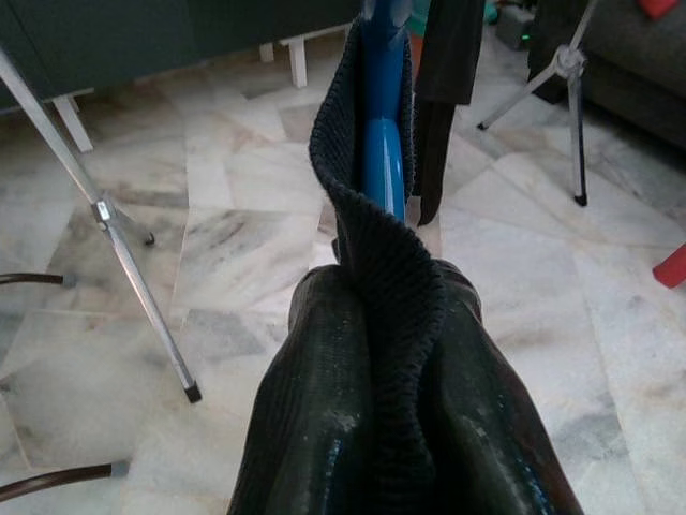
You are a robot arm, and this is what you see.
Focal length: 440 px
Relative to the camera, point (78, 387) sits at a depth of 0.80 metres.
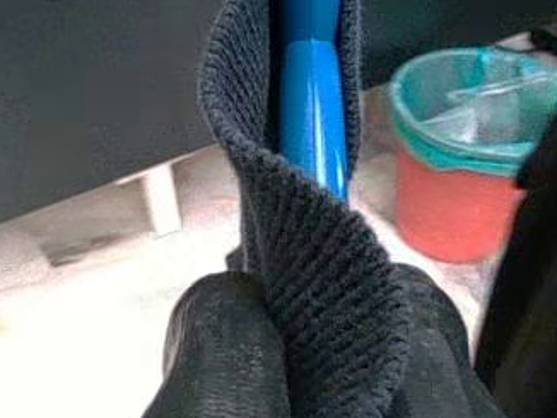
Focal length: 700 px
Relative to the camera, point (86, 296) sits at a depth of 1.03 metres.
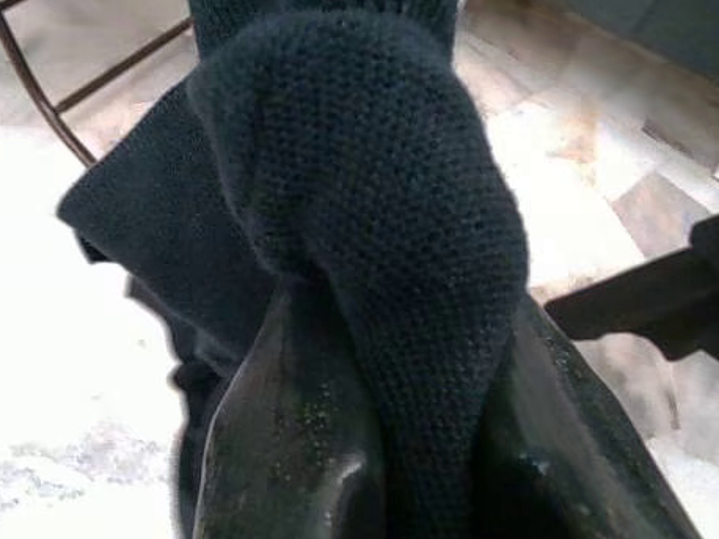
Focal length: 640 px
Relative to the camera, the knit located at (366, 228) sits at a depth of 0.06 metres.
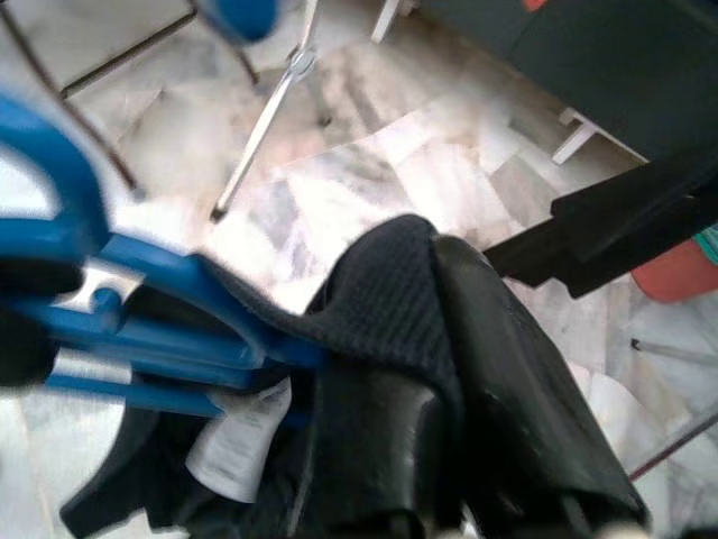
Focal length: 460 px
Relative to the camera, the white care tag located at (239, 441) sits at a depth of 0.15 metres.
